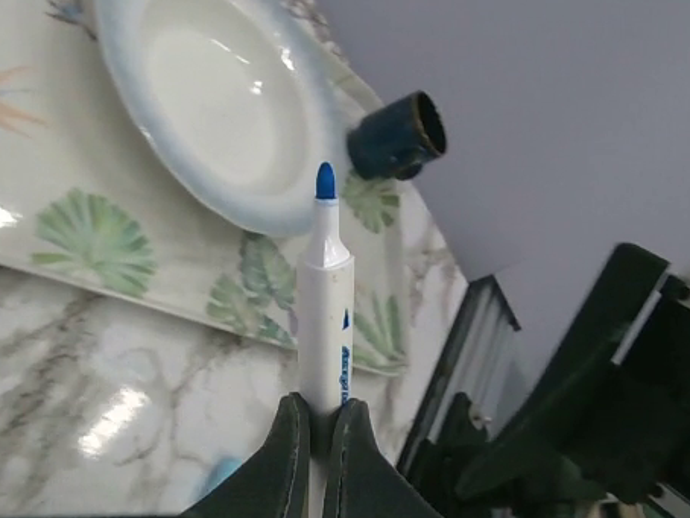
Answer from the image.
[request] Is the white plate at (221, 81) most distant from the right or left edge of the photo?
a: right b: left
[reply] a
[request] Suppose a cable pulls the blue cap at (326, 172) and the dark cup toward the lens at the same speed. Does the blue cap at (326, 172) arrive first?
a: yes b: no
[reply] a
[request] If this scene were split into depth-ordered layers for compositing, would the layer for the blue cap at (326, 172) sit above the layer for the dark cup?
a: no b: yes
[reply] b
